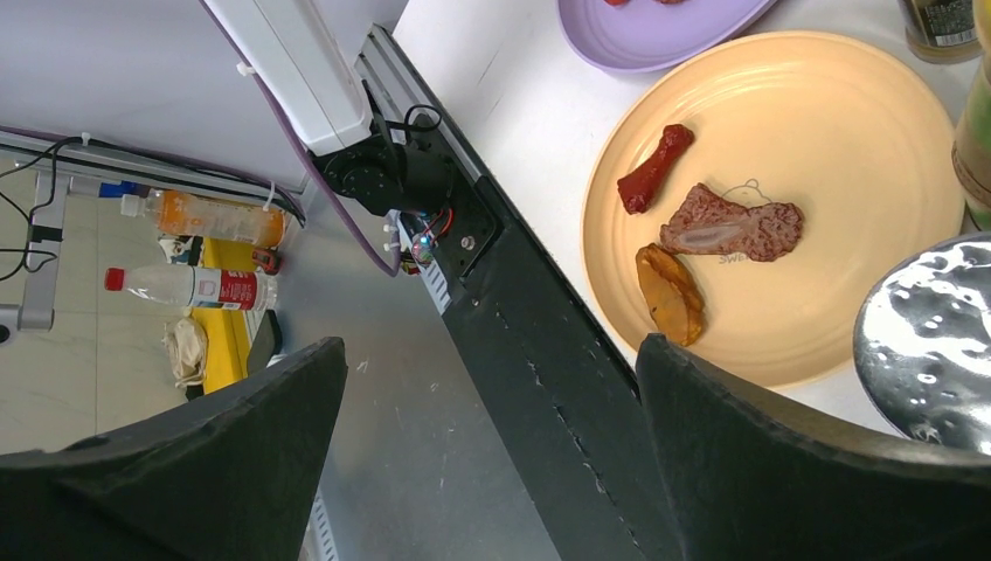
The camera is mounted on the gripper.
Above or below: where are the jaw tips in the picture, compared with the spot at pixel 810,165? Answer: below
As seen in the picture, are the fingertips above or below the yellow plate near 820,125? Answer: below
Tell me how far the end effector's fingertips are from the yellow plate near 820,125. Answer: ~24 cm
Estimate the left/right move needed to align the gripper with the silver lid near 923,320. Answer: 11 cm right
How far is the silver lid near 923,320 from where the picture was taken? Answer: ~12 cm
